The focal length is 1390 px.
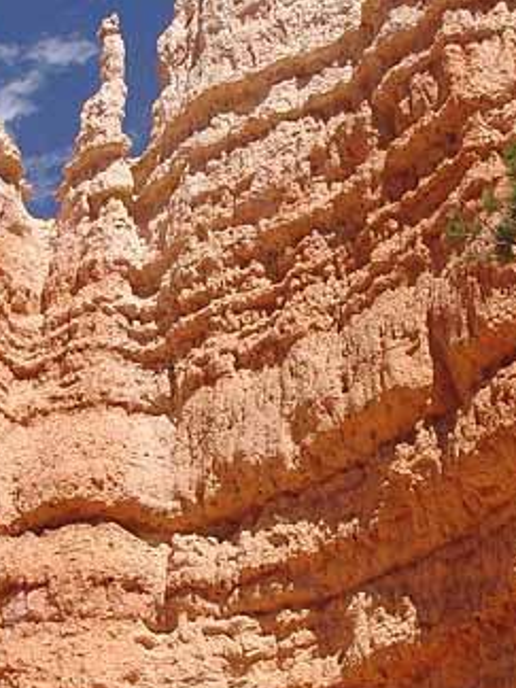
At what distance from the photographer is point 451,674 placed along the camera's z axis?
21778 mm

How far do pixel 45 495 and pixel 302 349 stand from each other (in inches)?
235

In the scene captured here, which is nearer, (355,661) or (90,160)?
(355,661)

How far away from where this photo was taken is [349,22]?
3020 centimetres

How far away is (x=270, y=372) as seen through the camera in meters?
27.2

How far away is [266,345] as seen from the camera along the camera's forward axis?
27.5 m

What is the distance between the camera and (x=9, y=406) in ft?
99.3

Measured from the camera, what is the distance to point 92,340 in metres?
30.3

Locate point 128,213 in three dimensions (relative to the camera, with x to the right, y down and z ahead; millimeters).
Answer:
(-3044, -3074, 32759)

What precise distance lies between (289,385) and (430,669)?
6.51 meters

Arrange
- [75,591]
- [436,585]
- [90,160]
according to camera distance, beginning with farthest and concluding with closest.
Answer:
[90,160] → [75,591] → [436,585]

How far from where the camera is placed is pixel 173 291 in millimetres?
30110

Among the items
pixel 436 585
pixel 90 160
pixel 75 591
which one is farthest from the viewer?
pixel 90 160

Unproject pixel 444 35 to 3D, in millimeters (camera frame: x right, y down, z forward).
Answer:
(3538, -5851, 26178)

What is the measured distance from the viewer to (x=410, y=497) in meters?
23.2

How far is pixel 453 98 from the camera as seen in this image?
25.3m

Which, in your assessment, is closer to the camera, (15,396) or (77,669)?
(77,669)

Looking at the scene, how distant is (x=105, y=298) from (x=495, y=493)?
39.4 feet

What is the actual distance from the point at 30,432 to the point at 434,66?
11302mm

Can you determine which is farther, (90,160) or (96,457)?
(90,160)

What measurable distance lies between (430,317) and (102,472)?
25.5 feet

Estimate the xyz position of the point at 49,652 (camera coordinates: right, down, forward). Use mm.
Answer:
(-3804, 5646, 25776)

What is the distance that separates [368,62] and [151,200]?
6751 millimetres
